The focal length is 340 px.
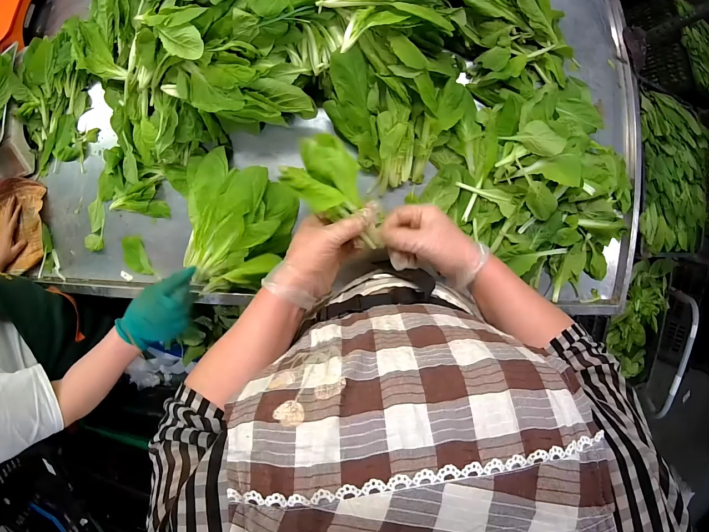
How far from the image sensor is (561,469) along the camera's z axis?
15.0cm

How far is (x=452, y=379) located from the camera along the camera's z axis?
21.9cm

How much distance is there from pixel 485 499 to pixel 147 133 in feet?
1.831

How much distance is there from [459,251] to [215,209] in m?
0.338

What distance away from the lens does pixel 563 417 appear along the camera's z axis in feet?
0.590

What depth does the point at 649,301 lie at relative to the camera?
709mm

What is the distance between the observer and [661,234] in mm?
573

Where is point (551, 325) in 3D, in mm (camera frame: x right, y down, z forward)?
(222, 64, 333)

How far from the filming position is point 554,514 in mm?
131

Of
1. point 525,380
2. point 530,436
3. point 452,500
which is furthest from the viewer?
point 525,380

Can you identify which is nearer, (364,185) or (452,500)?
(452,500)

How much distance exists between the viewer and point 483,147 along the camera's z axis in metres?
0.453

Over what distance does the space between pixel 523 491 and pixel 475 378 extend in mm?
88

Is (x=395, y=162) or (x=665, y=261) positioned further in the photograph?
(x=665, y=261)

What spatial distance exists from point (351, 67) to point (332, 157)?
0.428 ft

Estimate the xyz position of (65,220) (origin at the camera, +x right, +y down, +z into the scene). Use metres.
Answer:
(-0.571, -0.100, 0.490)

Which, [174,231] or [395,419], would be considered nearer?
[395,419]

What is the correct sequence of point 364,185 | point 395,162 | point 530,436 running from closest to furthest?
1. point 530,436
2. point 395,162
3. point 364,185

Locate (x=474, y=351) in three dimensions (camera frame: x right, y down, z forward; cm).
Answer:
(9.2, 6.4, 24.3)

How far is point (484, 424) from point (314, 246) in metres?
0.253

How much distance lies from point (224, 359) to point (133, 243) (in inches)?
13.31

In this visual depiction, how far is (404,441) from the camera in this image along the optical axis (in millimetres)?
185

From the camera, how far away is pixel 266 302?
0.360 metres
